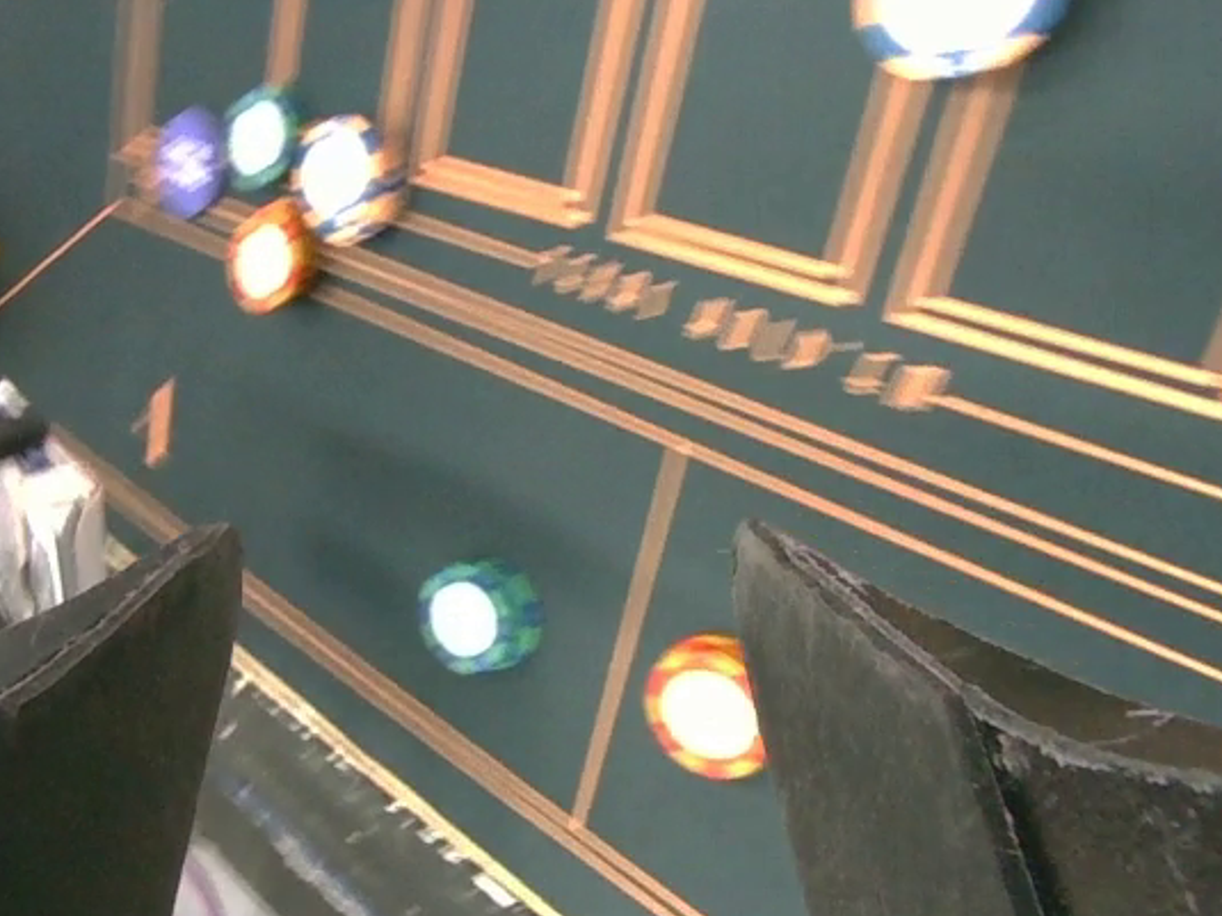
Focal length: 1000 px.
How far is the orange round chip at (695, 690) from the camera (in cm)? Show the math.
True size ≈ 4.2 cm
Edge pixels: (684, 640), (716, 778)
Size in pixels = √((716 − 684)² + (778 − 640)²) = 142 px
Depth = focal length × true size ÷ size in pixels = 1000 × 4.2 ÷ 142 = 29.6 cm
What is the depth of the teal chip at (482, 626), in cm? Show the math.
True size ≈ 3.9 cm
Edge pixels: (475, 564), (488, 670)
Size in pixels = √((488 − 475)² + (670 − 564)²) = 107 px
Depth = focal length × true size ÷ size in pixels = 1000 × 3.9 ÷ 107 = 36.4 cm
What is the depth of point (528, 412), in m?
0.347
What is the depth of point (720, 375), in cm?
29.8
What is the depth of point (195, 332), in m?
0.478
